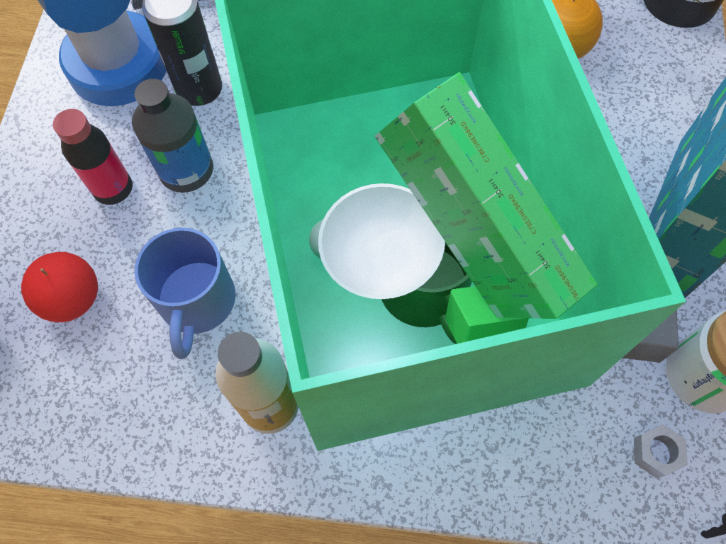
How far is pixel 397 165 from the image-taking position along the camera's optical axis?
0.54 meters

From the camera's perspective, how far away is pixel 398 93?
793 mm

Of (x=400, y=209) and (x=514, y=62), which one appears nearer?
(x=400, y=209)

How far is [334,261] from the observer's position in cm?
59.5

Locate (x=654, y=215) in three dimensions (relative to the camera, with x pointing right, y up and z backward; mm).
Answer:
(287, 56, -698)

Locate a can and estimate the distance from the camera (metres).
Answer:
[184,49], 0.705 metres

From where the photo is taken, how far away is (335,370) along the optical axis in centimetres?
66.7

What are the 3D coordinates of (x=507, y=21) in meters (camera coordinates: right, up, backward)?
(0.132, 0.230, -0.650)

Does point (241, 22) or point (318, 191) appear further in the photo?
point (318, 191)

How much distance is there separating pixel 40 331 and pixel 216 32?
39.5 cm

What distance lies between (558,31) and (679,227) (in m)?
0.19

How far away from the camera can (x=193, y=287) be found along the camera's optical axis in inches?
27.61

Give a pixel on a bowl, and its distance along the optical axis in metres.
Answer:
[379,242], 0.613 metres

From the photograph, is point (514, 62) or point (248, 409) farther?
point (514, 62)

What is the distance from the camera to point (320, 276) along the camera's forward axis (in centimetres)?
70.6

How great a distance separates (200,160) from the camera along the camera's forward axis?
2.357 feet

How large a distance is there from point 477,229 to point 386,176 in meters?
0.28

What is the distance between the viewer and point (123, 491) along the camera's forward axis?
0.63m

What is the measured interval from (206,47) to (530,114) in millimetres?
335
